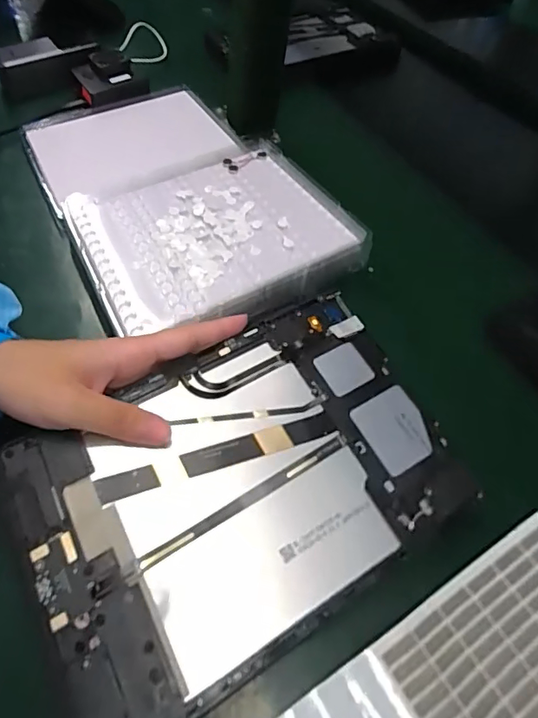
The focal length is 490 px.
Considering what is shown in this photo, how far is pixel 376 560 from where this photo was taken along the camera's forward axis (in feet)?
0.982

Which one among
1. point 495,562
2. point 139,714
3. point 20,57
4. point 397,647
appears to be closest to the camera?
point 139,714

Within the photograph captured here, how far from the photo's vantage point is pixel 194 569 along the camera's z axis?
27.9 centimetres

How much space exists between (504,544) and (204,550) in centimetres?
17.5

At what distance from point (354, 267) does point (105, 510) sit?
0.259m

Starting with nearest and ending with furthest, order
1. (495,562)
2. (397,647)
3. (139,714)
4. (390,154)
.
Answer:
1. (139,714)
2. (397,647)
3. (495,562)
4. (390,154)

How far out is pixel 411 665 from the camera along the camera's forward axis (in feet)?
0.979

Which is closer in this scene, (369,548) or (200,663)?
(200,663)

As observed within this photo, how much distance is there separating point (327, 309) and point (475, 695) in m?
0.205

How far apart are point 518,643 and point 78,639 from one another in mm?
223

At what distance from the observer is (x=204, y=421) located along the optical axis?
30.6 centimetres

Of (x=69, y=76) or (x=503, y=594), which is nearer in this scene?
(x=503, y=594)

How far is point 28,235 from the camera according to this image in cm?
41.1

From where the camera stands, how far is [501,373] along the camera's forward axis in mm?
380

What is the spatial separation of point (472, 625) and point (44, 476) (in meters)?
0.238

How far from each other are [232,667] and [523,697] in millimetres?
144

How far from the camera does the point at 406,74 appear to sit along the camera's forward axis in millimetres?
673

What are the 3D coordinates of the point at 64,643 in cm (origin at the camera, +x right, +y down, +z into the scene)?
(-9.8, 12.7, 25.1)

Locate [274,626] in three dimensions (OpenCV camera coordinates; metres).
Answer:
(-0.002, 0.122, 0.276)

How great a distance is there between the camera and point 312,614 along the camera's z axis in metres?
0.282

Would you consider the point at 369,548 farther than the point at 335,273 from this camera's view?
No

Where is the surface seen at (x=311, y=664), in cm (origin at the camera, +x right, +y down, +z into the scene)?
(1.6, 14.4, 29.3)

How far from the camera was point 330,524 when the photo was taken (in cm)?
30.1
